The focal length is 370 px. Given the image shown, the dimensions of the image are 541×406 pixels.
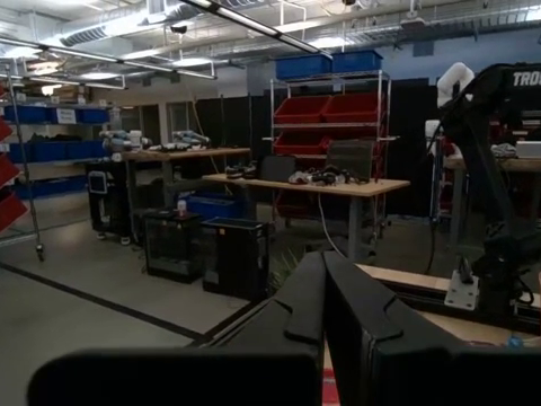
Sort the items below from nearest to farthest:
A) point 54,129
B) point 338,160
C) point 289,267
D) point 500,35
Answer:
1. point 289,267
2. point 338,160
3. point 500,35
4. point 54,129

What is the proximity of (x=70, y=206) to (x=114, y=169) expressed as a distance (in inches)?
62.78

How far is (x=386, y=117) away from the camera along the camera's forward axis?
3571 mm

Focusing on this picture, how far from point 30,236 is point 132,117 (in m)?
2.211

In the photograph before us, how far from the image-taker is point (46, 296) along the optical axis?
9.068ft

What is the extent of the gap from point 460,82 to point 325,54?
1610 mm

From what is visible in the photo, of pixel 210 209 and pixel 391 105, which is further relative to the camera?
pixel 391 105

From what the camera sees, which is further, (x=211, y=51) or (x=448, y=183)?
(x=211, y=51)

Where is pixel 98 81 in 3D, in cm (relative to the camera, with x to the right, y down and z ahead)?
(-250.7, -177.0, 541.0)

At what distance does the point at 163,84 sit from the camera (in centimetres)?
540.4

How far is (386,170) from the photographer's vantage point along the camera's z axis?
360.7cm

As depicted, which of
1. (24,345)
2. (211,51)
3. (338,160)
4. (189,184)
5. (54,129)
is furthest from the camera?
(211,51)

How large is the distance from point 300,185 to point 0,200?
263.0 cm

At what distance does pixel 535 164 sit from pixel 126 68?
522.3 cm

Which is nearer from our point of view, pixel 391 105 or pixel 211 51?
pixel 391 105

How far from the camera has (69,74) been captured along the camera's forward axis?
210.54 inches

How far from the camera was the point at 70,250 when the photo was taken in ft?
12.501

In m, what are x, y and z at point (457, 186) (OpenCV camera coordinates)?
(1.412, -0.123, 2.696)

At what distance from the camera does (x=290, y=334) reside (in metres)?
0.061

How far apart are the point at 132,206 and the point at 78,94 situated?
267.4cm

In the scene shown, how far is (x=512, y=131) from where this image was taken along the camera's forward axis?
2750mm

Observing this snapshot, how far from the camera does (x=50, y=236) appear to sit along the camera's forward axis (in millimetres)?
4345

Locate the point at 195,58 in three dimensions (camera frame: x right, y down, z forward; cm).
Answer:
(-106.4, -206.7, 525.1)
